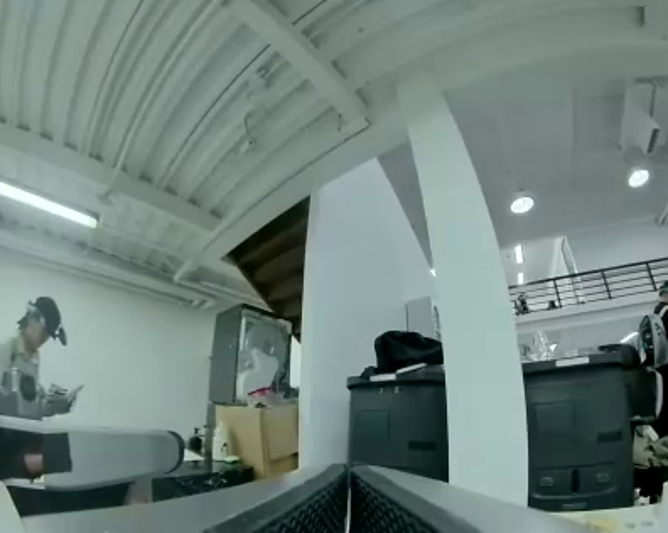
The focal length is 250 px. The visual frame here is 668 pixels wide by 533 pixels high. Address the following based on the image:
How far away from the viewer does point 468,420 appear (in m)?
0.527

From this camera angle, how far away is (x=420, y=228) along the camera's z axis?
17.266 feet

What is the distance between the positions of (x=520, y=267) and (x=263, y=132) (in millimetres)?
6460

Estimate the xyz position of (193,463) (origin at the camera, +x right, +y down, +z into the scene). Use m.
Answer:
(-0.743, 0.933, 0.946)

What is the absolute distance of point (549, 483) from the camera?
0.511 metres

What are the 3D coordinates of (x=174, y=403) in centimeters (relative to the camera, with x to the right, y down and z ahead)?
(-209.2, 162.7, 265.7)

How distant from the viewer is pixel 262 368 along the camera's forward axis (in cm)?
193.9

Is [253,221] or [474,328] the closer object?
[474,328]

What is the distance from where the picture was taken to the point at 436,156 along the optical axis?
100.0cm

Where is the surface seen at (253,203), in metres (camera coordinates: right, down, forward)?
(-0.619, -0.505, 2.007)

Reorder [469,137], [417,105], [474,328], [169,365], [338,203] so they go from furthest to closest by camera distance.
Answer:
[469,137]
[169,365]
[338,203]
[417,105]
[474,328]

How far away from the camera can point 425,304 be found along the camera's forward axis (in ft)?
7.733

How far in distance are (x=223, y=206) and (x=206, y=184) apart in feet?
0.910

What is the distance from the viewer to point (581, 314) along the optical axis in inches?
162.59

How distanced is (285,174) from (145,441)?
185.3 centimetres

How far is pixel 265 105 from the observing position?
157.4 cm

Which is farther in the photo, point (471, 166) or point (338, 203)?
point (338, 203)

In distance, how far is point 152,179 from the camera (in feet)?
6.516

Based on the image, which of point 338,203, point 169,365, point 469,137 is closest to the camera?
point 338,203

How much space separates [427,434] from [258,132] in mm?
2053

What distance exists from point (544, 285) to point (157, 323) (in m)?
7.810

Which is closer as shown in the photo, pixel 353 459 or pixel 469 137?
pixel 353 459

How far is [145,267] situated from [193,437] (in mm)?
2459
